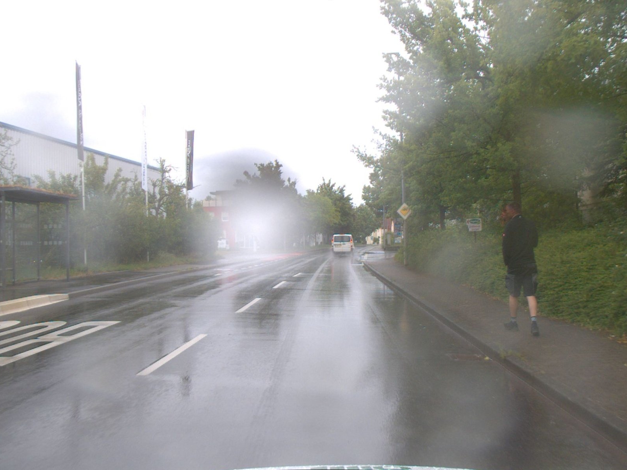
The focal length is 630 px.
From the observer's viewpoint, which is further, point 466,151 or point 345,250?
point 345,250

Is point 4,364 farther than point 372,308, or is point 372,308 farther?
point 372,308

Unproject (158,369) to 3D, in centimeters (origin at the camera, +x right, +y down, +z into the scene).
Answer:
(-179, 149, 736)

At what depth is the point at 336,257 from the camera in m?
53.3

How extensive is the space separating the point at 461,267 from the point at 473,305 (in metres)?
6.46

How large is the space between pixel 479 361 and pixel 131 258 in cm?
2367

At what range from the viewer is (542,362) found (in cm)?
709

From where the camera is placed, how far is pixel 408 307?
30904mm

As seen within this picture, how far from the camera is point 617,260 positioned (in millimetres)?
10023

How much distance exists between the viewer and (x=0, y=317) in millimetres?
12388

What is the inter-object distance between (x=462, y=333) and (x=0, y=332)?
7.39 meters

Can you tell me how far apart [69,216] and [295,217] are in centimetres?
5065

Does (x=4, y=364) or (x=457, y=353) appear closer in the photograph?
(x=4, y=364)

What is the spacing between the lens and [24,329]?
1066 centimetres

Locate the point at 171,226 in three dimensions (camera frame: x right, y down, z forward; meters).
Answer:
(-7.35, -0.40, 32.87)

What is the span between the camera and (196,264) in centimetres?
3376

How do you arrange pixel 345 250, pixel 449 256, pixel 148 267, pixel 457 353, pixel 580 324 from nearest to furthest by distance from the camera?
pixel 457 353, pixel 580 324, pixel 449 256, pixel 148 267, pixel 345 250

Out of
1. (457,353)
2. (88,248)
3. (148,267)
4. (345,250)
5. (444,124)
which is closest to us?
(457,353)

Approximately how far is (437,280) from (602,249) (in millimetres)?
9616

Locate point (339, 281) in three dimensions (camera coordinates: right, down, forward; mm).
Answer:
(2238, 3698, 53438)

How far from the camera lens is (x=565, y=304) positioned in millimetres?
10505

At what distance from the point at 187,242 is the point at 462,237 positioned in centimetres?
1849

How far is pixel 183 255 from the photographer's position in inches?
1468
